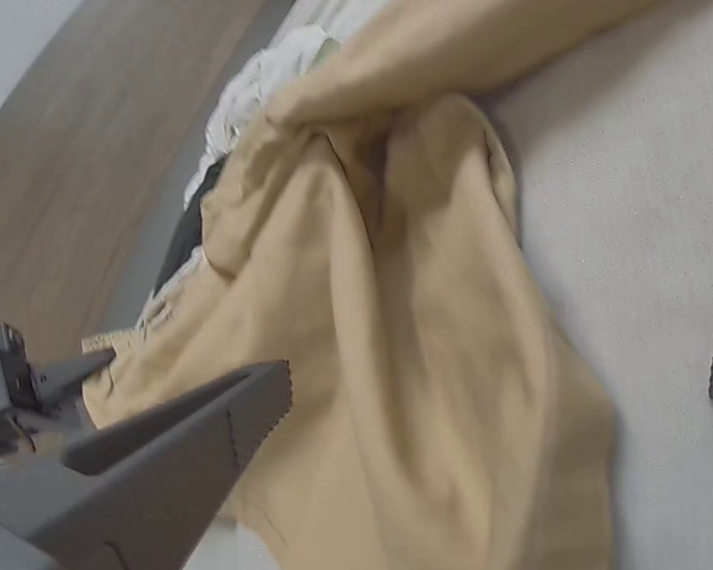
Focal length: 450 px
Operator: Depth estimate for point (x=356, y=199), please. Roughly is fine.
Robot: about 8 in
Operator: Can you measure point (x=489, y=259) to point (x=564, y=211)? Roughly is fine.
Robot: about 1 in
Operator: what depth is point (x=562, y=338) at
Roughly is fine.
Robot: about 4 in
Operator: Please report the distance between the lens and point (x=489, y=259). Roughly is fine.
Robot: about 5 in
